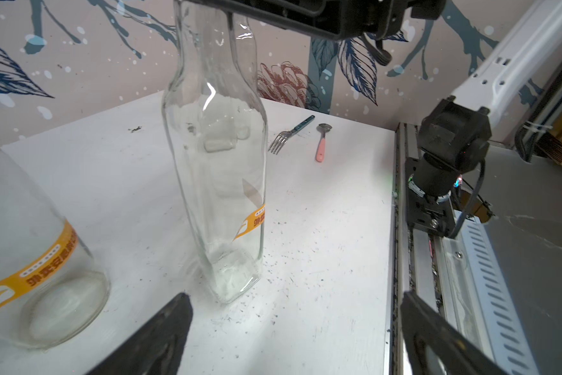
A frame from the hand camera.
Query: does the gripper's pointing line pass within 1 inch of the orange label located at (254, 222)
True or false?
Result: false
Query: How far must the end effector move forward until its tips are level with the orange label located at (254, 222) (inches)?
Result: Estimated 3.2 inches.
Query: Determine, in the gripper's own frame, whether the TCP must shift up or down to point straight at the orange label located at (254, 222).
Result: It's down in the gripper's frame.
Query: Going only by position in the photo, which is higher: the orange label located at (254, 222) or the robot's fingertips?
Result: The orange label located at (254, 222) is higher in the photo.
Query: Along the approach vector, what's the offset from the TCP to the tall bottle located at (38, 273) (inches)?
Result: 2.0 inches.
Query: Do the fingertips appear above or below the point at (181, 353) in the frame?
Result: The fingertips appear above the point at (181, 353) in the frame.
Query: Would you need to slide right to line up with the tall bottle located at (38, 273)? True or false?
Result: false
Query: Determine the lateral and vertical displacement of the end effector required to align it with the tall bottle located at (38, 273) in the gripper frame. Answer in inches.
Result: It's 7.4 inches to the left and 1.7 inches down.
